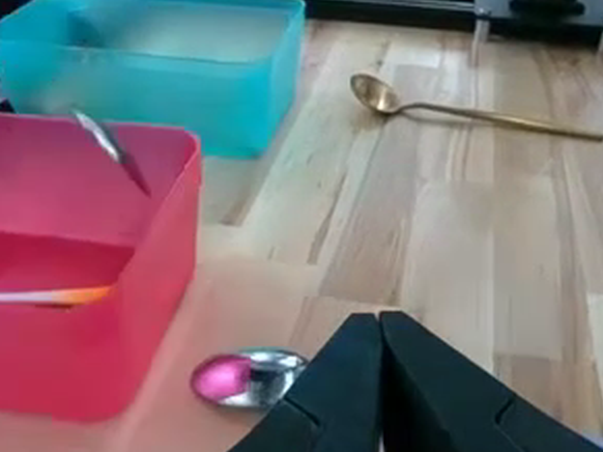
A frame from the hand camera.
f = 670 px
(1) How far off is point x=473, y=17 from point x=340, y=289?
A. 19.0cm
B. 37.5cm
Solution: B
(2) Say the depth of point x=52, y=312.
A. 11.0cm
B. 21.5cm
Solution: B
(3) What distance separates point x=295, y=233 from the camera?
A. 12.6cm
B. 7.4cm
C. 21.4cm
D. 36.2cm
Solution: D
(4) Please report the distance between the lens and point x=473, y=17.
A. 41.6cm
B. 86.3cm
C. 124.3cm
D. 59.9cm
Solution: D
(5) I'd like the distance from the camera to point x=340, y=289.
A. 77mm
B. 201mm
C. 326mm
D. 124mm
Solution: C
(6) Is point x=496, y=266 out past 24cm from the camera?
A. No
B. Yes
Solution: B
